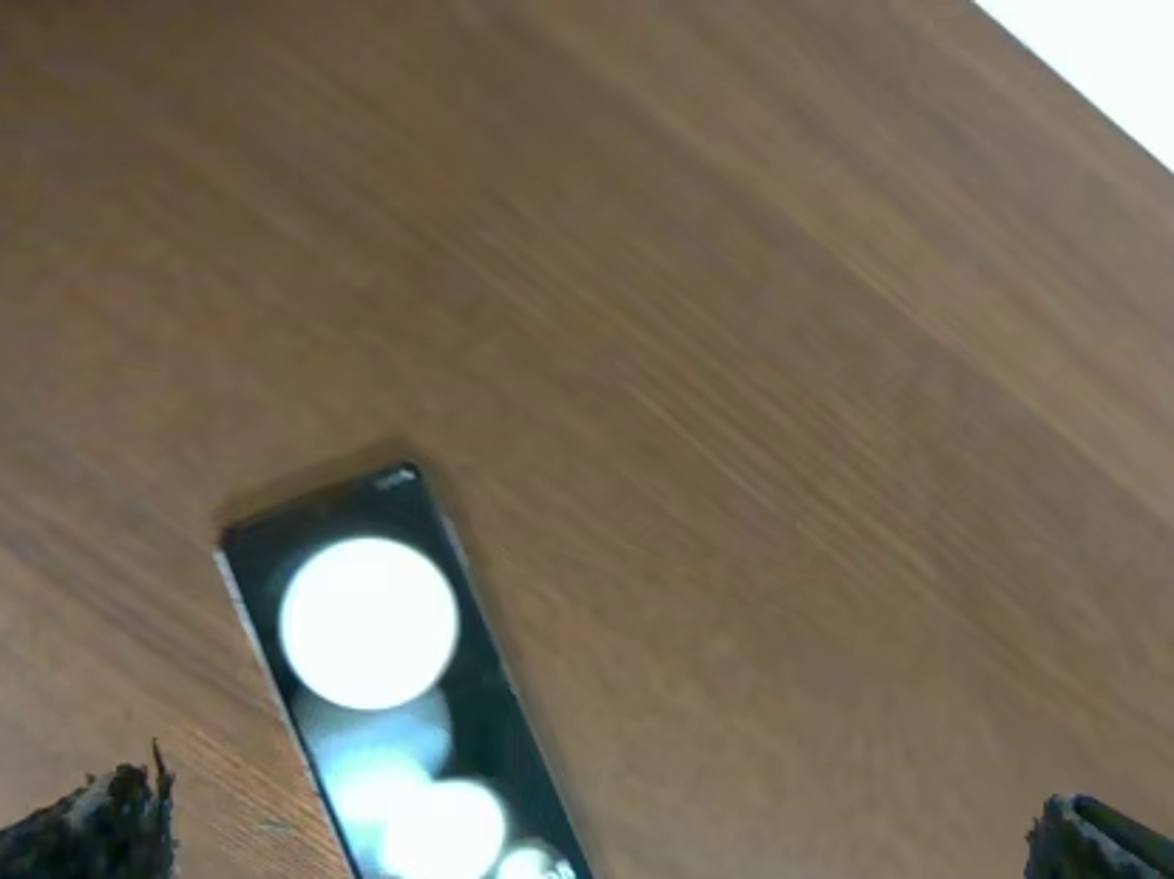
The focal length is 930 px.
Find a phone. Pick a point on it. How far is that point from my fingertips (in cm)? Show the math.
Where the fingertips would meet: pixel (608, 839), depth ≈ 9.5 cm
Phone: pixel (347, 579), depth ≈ 30.5 cm
Ahead = object depth - fingertip depth = 30.5 - 9.5 = 21.0 cm
Right of the fingertips ≈ -8.8 cm
Down from the fingertips ≈ -1.2 cm
Distance = √(ahead² + right² + down²) = √(21.0² + (-8.8)² + (-1.2)²) = 22.8 cm
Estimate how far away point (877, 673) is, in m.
0.355
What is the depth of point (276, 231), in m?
0.323
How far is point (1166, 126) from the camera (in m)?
0.404
